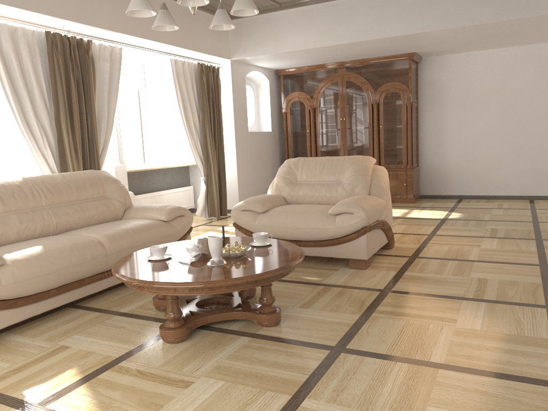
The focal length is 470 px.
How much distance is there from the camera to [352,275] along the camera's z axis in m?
3.72

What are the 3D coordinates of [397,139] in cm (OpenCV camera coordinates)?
(196, -104, 750)

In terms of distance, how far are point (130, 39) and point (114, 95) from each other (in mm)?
712

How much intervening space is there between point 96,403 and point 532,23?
19.8ft

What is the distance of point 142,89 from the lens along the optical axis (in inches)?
268

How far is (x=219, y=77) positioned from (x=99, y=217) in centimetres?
366

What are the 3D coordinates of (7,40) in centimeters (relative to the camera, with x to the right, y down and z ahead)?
(-232, -144, 413)

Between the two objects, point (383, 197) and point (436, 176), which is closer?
point (383, 197)

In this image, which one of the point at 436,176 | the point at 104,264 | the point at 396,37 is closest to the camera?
the point at 104,264

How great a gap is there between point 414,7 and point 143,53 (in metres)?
3.48

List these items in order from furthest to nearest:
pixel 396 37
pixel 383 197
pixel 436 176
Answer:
pixel 436 176 > pixel 396 37 > pixel 383 197

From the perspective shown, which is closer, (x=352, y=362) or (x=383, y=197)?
(x=352, y=362)

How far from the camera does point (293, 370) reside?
2232 millimetres

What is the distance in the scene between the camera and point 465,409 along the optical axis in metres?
1.85

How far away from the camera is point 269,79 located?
8.12 meters

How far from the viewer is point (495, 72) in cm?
724

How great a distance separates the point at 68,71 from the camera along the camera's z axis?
4607 millimetres

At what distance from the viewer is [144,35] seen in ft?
17.7

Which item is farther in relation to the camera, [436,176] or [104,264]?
[436,176]

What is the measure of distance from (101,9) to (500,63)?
5697 mm

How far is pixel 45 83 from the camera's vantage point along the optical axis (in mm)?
4466

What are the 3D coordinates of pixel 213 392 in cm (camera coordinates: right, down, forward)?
(-27, 82, 208)

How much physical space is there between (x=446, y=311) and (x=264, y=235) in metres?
1.22
